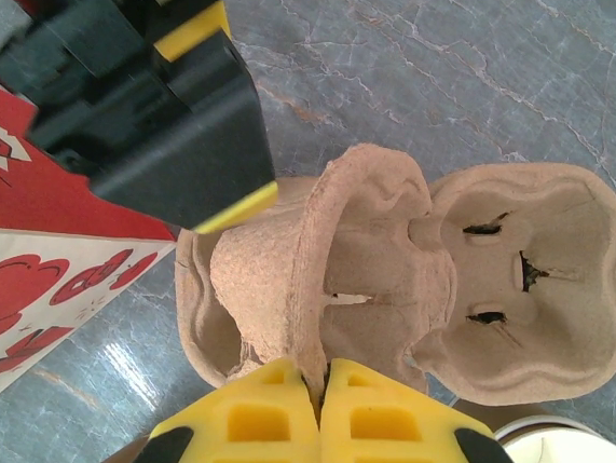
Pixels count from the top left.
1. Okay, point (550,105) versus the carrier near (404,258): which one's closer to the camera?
The carrier near (404,258).
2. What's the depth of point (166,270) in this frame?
About 31.8 centimeters.
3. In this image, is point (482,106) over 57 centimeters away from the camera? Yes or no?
No.
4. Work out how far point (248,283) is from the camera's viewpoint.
About 10.3 centimeters.
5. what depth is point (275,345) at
About 9.7 centimeters.
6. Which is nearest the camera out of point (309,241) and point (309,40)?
Point (309,241).
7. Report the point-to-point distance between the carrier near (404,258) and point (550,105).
About 24.2 centimeters.
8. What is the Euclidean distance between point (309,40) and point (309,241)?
About 27.5 centimeters.
